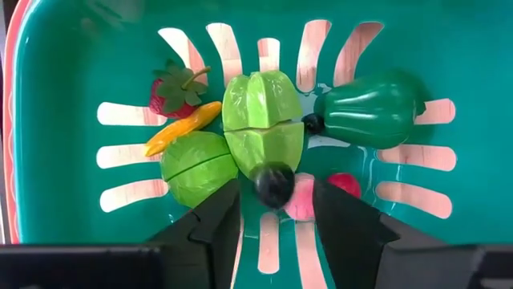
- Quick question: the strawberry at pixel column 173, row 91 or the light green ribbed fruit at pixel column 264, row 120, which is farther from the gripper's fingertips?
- the strawberry
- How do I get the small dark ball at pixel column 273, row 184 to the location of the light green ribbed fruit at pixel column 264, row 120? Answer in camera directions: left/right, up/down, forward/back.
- left: 0.4 cm / up: 3.1 cm / forward: 1.2 cm
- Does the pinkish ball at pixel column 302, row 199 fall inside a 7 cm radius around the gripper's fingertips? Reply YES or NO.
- YES
